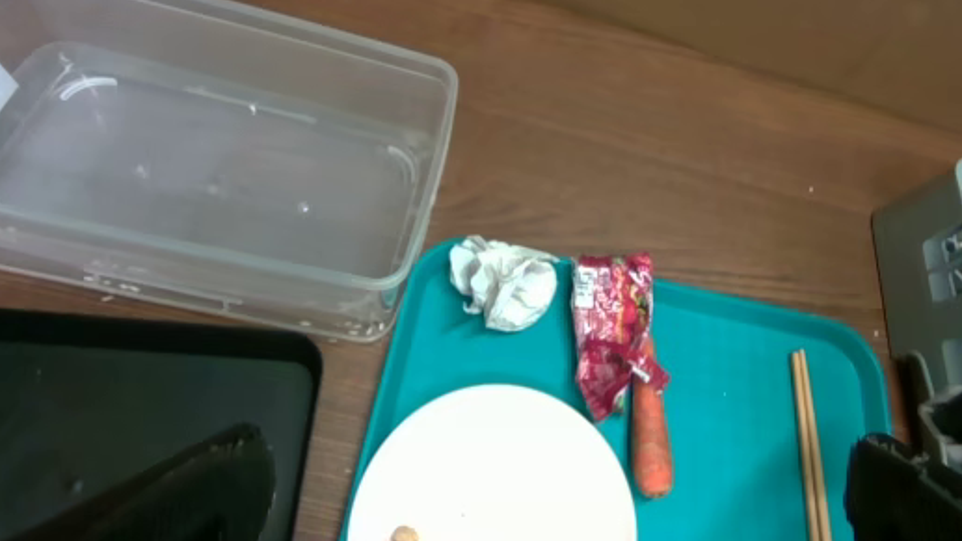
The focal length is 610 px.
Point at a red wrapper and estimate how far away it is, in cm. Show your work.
Pixel: (611, 277)
Edges: (604, 257), (625, 391)
Span in the image = sqrt((625 - 604)**2 + (391 - 257)**2) = 136 px
Physical span ~ 10.5 cm
Depth = focal length * physical span / span in the image = 610 * 10.5 / 136 = 47.1 cm
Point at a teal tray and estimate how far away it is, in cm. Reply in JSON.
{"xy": [728, 527], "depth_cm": 44.5}
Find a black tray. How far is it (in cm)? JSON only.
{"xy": [99, 393], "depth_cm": 38.3}
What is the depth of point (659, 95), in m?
0.628
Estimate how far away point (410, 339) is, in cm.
44.4
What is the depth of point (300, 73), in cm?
46.2
